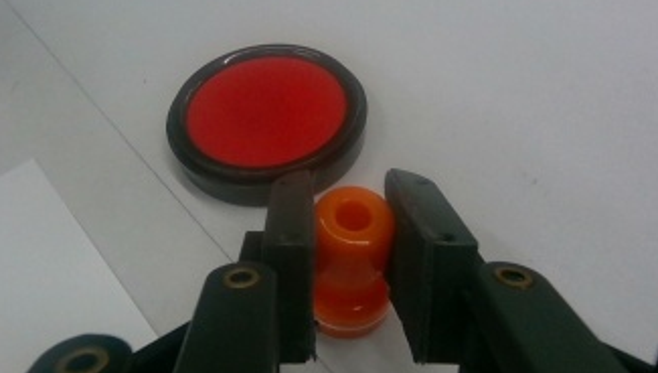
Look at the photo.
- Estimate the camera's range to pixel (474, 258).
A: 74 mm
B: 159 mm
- A
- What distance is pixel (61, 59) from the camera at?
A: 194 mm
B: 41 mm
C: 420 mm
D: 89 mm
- A
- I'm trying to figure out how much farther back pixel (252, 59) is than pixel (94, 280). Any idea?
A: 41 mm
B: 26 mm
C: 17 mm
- A
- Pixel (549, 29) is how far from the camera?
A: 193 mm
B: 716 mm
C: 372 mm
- A
